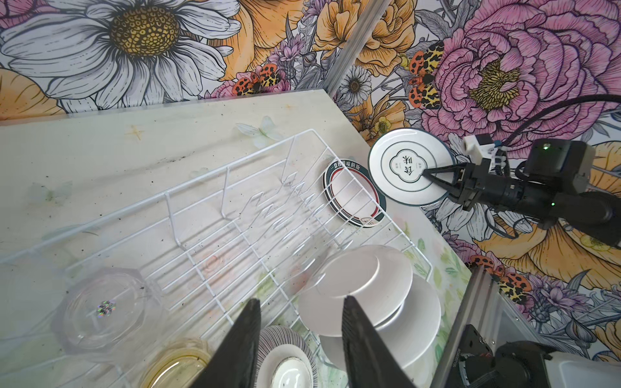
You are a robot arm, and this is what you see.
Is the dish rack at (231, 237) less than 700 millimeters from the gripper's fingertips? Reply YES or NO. YES
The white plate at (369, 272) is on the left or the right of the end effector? My answer: right.
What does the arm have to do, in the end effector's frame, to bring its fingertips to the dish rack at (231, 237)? Using the gripper's own axes, the move from the fingertips to the dish rack at (231, 237) is 12.0 centimeters to the left, 15.6 centimeters down and 24.2 centimeters forward.
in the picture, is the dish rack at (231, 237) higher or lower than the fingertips The dish rack at (231, 237) is higher in the picture.
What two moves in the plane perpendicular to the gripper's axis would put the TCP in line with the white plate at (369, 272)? Go 9.5 centimeters to the right and 14.7 centimeters down.
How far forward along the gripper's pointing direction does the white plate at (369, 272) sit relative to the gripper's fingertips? The white plate at (369, 272) is 15.7 centimeters ahead.
